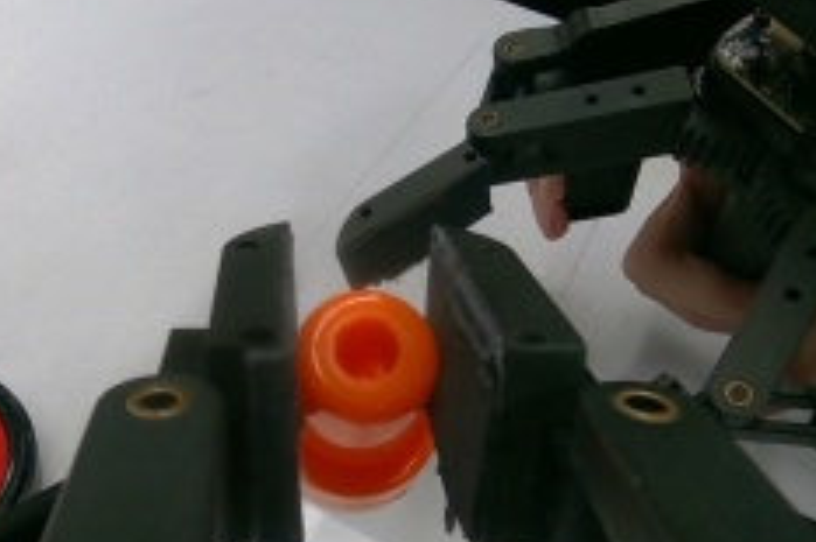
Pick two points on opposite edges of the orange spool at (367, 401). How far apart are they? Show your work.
True span ≈ 3.2 cm
Opposite edges: (367, 291), (367, 508)
Span in pixels = 508 - 291 = 217 px
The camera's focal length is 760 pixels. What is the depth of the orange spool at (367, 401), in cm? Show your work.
Distance = focal length × true span / span in pixels = 760 × 3.2 / 217 = 11.2 cm
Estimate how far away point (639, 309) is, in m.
0.290
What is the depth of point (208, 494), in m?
0.065
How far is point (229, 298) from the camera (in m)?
0.091
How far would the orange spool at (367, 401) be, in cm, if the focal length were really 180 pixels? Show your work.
Distance = focal length × true span / span in pixels = 180 × 3.2 / 217 = 2.7 cm
